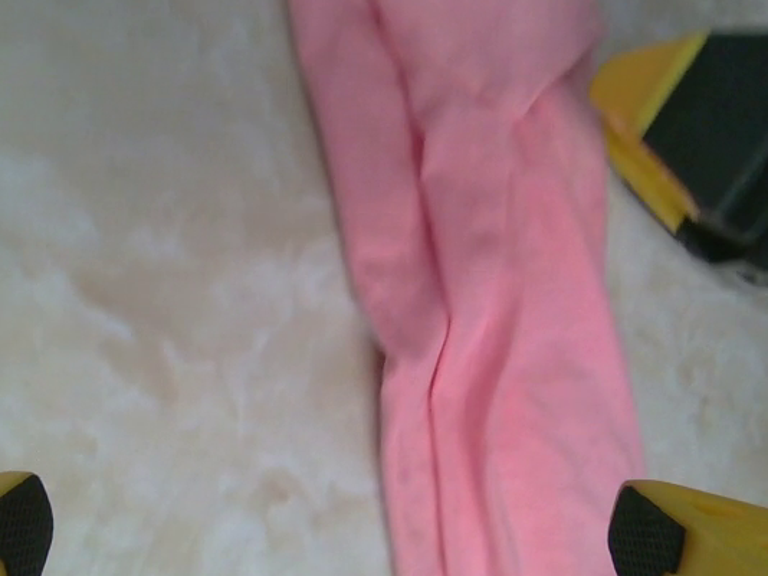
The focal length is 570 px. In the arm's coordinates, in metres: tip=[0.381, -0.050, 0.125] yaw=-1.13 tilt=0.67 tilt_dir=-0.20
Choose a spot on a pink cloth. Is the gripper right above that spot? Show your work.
Pink cloth: at (443, 55)
Spot straight below the gripper: (189, 418)
Error right in the picture: about 0.101 m
Error up in the picture: about 0.146 m
Picture right, in the arm's axes = (cos(yaw), sin(yaw)) = (cos(-1.13), sin(-1.13)) = (0.427, -0.904)
Picture up, in the arm's axes = (-sin(yaw), cos(yaw)) = (0.904, 0.427)
Move = error right * picture right + error up * picture up = 0.101 * (0.427, -0.904) + 0.146 * (0.904, 0.427) = (0.175, -0.029) m
Goal = tip + move = (0.381, -0.050) + (0.175, -0.029) = (0.556, -0.079) m
Length of the move = sqrt(0.175^2 + (-0.029)^2) = 0.177 m
Lined up (within 0.02 m)? 0.177 >= 0.02, so no
